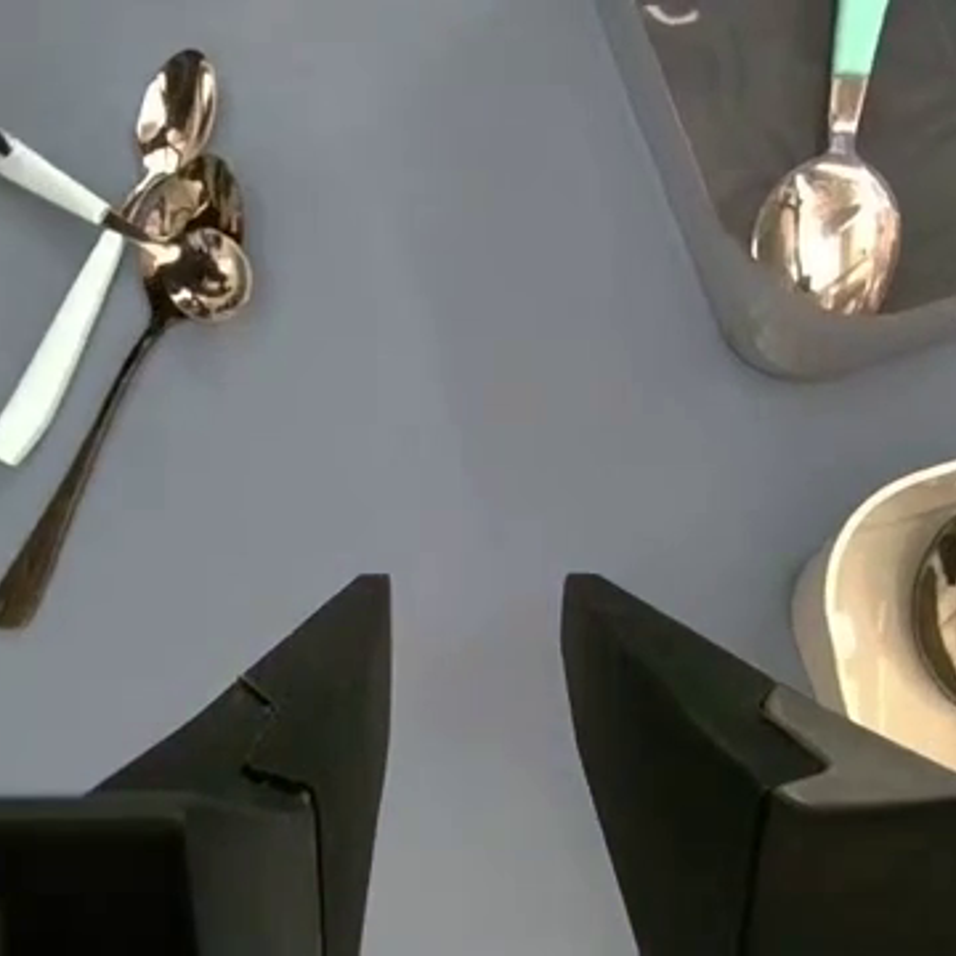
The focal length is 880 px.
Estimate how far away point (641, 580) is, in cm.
25.3
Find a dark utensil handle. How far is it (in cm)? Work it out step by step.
Pixel: (22, 588)
Edges: (1, 628), (156, 319)
Size in pixels = sqrt((156 - 1)**2 + (628 - 319)**2) = 346 px
Actual size ~ 11.7 cm
Depth = focal length * actual size / size in pixels = 880 * 11.7 / 346 = 29.8 cm
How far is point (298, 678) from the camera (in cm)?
7.6
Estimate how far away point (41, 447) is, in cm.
30.2
